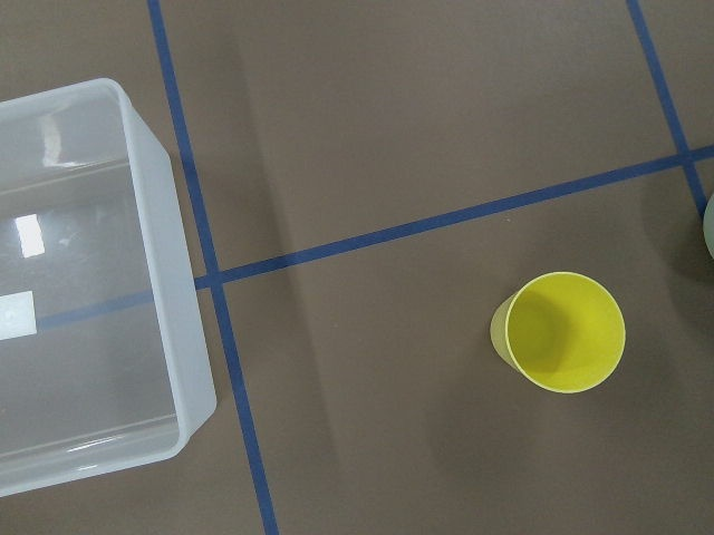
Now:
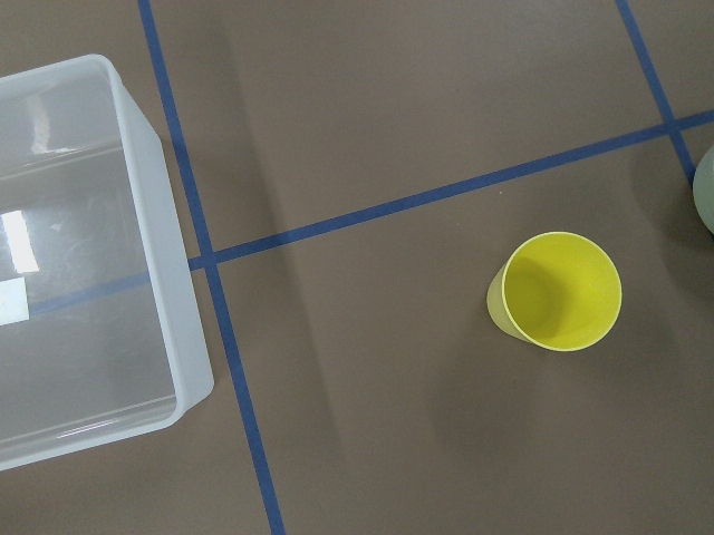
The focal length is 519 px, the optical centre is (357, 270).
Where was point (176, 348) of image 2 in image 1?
[180, 378]
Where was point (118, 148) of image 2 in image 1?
[126, 164]
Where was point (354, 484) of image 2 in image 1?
[351, 507]
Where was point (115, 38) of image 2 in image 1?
[126, 51]
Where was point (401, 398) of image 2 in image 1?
[401, 424]
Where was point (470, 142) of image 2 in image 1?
[480, 168]
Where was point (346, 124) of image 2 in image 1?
[355, 146]
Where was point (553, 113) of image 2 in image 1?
[566, 140]
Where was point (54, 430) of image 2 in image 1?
[59, 443]
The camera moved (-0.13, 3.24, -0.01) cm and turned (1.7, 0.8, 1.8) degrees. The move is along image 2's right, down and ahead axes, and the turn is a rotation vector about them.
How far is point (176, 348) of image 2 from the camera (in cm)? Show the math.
In image 1: (180, 378)
Lens distortion: small
With the camera's turn undone = (180, 378) rotated by (-1.7, -0.8, -1.8) degrees = (174, 400)
Shift in y = 400 − 348 = 52 px
Pixels from centre = 400 − 270 = 130 px
Depth = (focal length × move down − pixels from centre × move ahead) ÷ shift = (519 × 3.24 − 130 × (-0.01)) ÷ 52 = (1681.56 − (-1.3)) ÷ 52 = 1682.86 ÷ 52 = 32.4 cm
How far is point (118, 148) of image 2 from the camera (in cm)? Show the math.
In image 1: (126, 164)
Lens distortion: small
With the camera's turn undone = (126, 164) rotated by (-1.7, -0.8, -1.8) degrees = (116, 187)
Shift in y = 187 − 148 = 39 px
Pixels from centre = 187 − 270 = -83 px
Depth = (focal length × move down − pixels from centre × move ahead) ÷ shift = (519 × 3.24 − (-83) × (-0.01)) ÷ 39 = (1681.56 − 0.83) ÷ 39 = 1680.73 ÷ 39 = 43.1 cm
